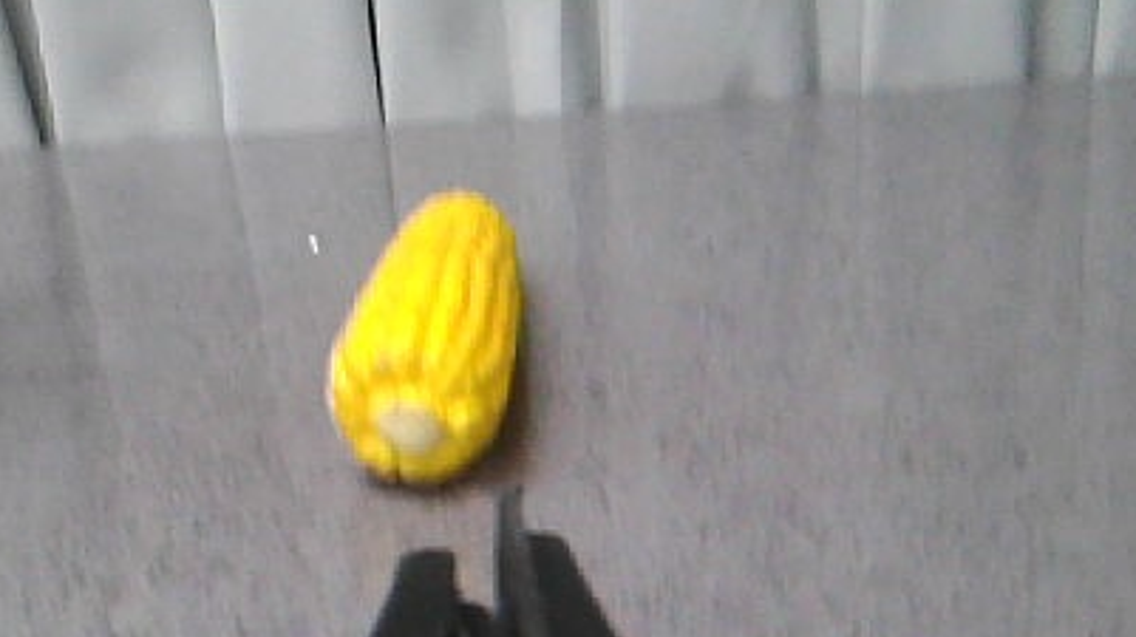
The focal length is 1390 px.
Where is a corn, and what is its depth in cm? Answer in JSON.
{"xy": [423, 352], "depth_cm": 38.3}
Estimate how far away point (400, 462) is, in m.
0.384
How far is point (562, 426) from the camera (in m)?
0.423
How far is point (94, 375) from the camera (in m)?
0.491
